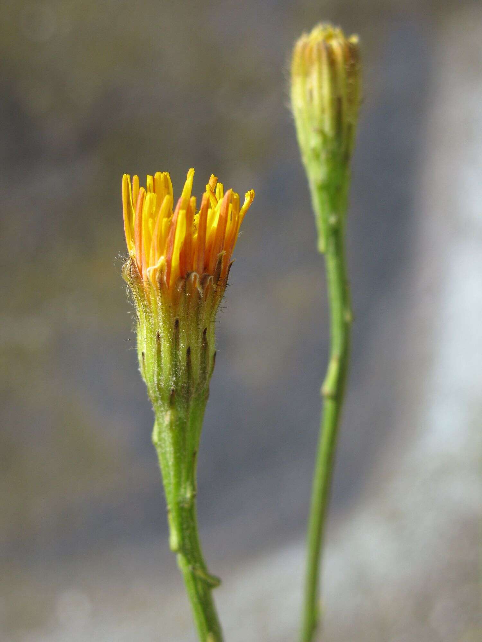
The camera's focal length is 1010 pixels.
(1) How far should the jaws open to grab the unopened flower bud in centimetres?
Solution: approx. 0.5 centimeters
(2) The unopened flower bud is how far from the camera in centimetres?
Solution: approx. 8.0 centimeters
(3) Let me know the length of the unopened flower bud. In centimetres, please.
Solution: approx. 1.8 centimeters
